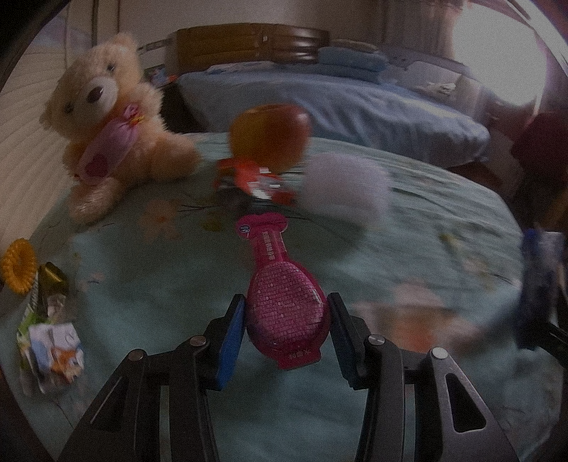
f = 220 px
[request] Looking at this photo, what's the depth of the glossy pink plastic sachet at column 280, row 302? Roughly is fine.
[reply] Depth: 107 mm.
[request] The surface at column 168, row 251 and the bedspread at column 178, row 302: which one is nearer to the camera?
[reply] That's the bedspread at column 178, row 302.
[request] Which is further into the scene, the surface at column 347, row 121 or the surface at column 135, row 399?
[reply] The surface at column 347, row 121 lies farther out.
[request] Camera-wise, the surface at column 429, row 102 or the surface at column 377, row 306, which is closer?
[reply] That would be the surface at column 377, row 306.
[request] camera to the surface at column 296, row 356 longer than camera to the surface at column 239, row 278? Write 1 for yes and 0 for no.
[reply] 0
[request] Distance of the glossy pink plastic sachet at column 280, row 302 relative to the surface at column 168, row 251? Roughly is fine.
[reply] Best guess: 117 mm.
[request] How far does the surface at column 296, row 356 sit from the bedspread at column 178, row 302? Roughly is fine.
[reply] The distance is about 92 mm.
